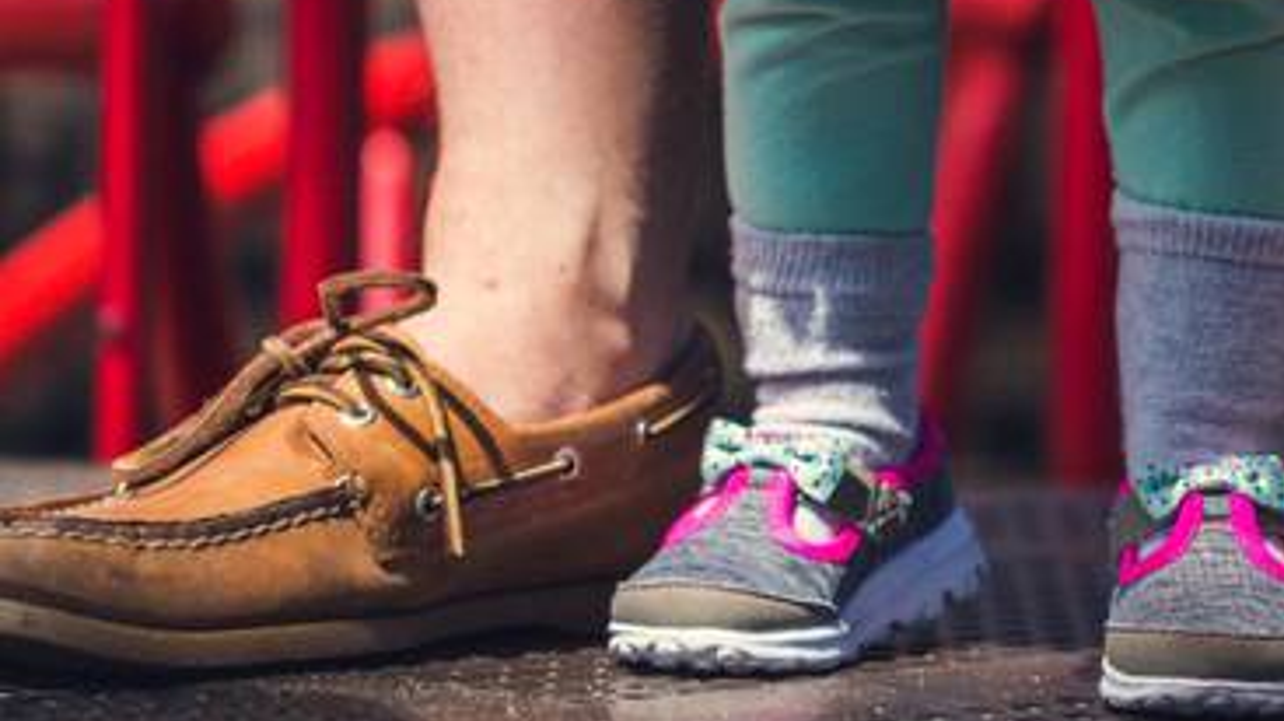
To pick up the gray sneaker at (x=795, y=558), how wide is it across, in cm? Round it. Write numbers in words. seven centimetres
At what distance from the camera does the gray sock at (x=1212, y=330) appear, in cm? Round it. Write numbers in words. one hundred thirty-nine centimetres
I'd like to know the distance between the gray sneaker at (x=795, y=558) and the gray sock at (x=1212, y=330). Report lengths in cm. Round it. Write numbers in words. thirteen centimetres
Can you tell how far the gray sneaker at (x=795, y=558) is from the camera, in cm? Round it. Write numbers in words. one hundred forty centimetres
